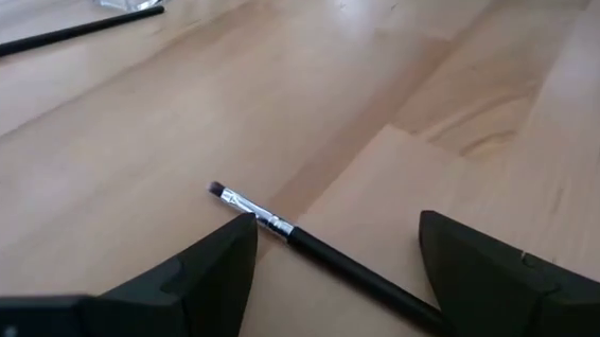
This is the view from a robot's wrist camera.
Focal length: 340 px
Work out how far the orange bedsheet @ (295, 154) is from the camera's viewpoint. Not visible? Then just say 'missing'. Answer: missing
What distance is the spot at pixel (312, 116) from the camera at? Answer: roughly 13.5 cm
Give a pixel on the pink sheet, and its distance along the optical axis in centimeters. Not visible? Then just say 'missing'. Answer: missing
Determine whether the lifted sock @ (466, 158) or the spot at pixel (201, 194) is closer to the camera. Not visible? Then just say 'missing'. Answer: missing
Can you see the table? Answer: yes
